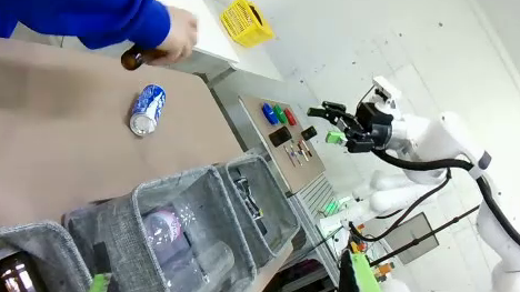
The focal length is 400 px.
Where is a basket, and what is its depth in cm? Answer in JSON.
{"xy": [246, 22], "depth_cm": 219.6}
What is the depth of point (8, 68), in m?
0.540
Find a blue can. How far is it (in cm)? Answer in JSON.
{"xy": [147, 110], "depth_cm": 74.0}
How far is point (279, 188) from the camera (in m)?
1.040
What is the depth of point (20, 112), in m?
0.526
